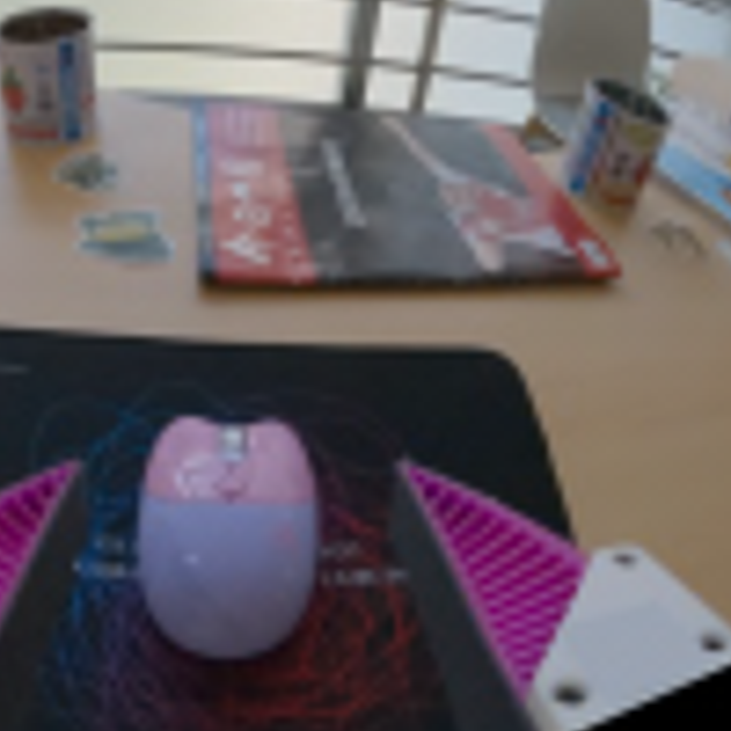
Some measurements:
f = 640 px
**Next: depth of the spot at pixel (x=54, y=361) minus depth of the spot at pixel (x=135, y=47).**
-124.1 centimeters

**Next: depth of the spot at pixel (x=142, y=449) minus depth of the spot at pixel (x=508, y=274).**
-12.5 centimeters

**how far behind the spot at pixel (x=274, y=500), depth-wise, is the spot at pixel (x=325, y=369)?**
9.4 centimeters

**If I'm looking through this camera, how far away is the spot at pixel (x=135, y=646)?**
20.7 centimeters

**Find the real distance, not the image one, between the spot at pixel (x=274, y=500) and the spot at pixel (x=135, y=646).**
7.6 centimeters

